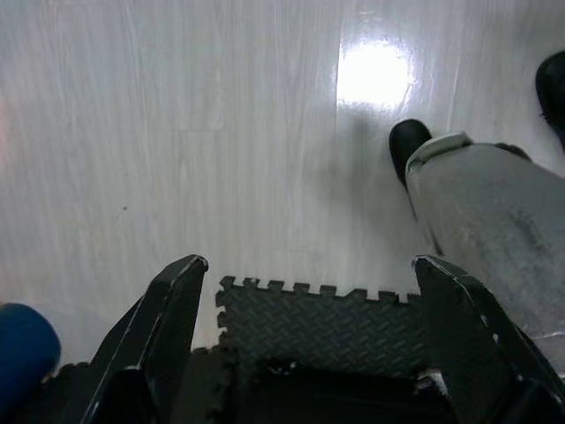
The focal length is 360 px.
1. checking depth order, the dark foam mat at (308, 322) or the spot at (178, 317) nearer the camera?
the spot at (178, 317)
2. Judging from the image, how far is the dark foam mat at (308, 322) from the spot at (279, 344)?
about 8.6 centimetres
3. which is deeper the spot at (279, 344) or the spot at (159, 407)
the spot at (279, 344)
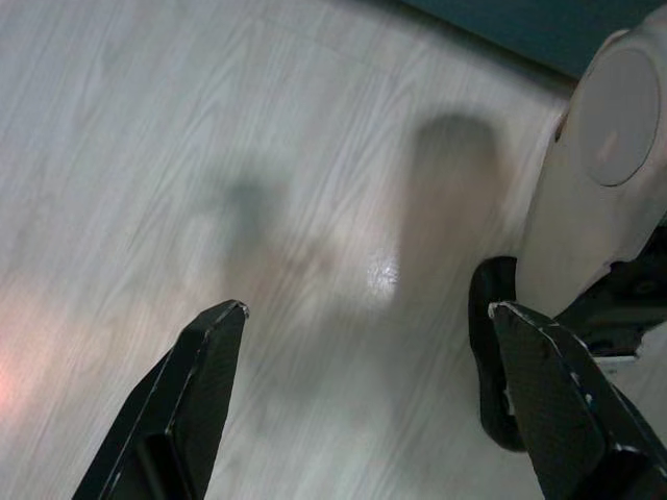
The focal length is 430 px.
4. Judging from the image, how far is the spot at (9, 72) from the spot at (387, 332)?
about 51.5 centimetres
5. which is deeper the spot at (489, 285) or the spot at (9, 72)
the spot at (9, 72)
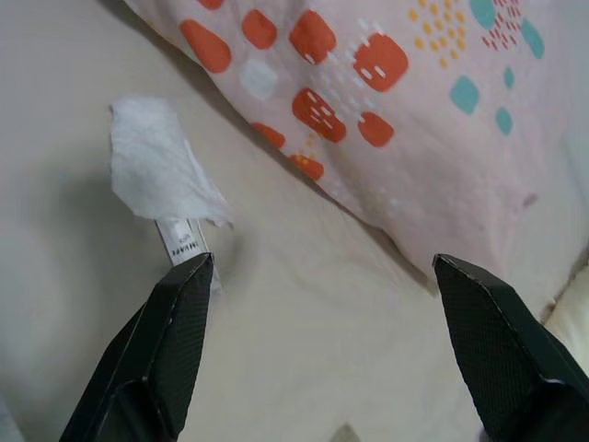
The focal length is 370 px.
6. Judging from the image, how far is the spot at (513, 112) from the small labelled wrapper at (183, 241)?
about 27.3 centimetres
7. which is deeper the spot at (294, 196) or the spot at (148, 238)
the spot at (294, 196)
